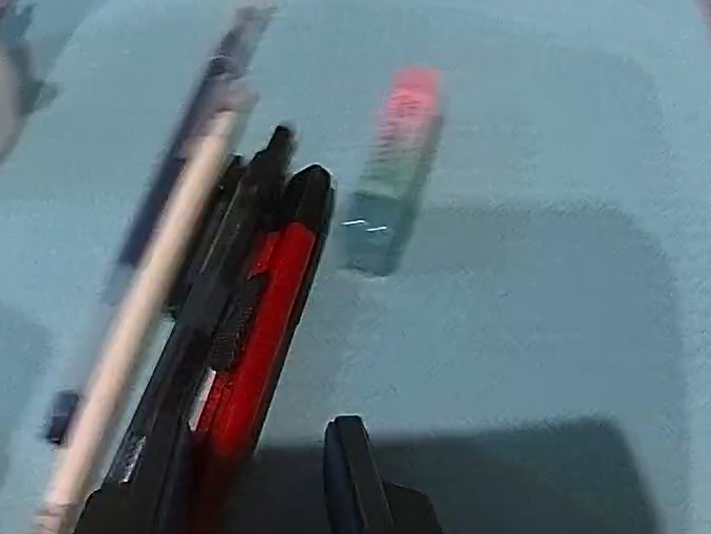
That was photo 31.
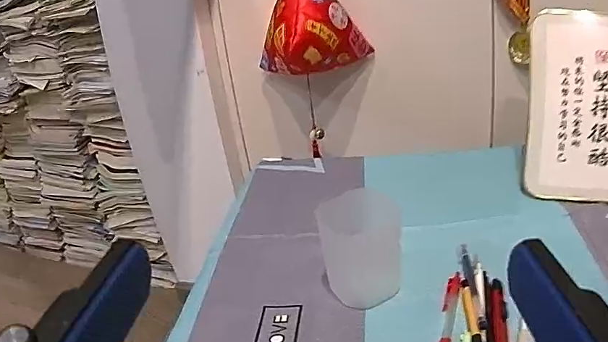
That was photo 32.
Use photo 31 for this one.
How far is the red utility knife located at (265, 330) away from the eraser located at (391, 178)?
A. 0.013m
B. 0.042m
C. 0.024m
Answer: B
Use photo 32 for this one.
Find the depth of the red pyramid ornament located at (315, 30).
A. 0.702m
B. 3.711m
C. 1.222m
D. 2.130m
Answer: A
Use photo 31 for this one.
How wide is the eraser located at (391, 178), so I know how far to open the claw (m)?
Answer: 0.014m
